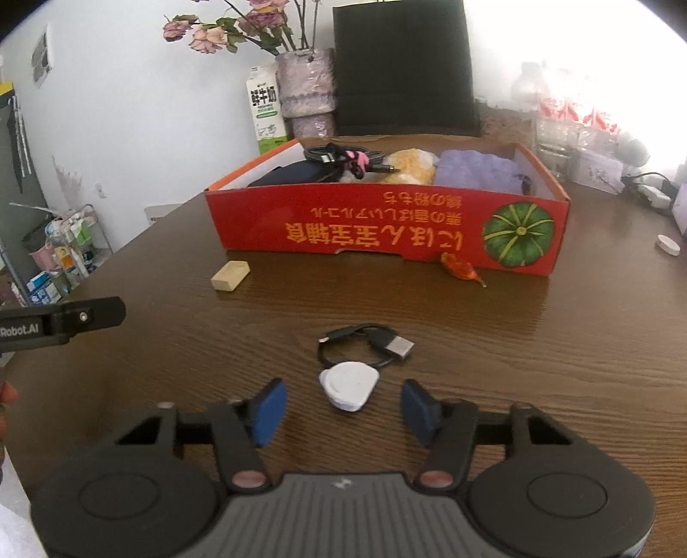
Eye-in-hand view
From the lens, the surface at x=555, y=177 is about 42.8 cm away.
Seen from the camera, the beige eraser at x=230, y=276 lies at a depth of 27.0 cm.
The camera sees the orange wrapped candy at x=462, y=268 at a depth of 24.1 cm.
